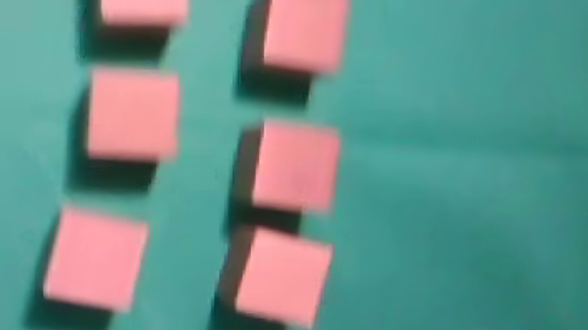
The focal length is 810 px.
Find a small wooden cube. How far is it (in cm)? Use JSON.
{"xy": [286, 160], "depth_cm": 29.1}
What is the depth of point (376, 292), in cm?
33.0
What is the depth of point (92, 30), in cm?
30.9
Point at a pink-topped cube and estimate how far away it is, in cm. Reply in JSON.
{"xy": [98, 249], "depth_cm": 28.2}
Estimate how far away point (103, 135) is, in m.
0.28
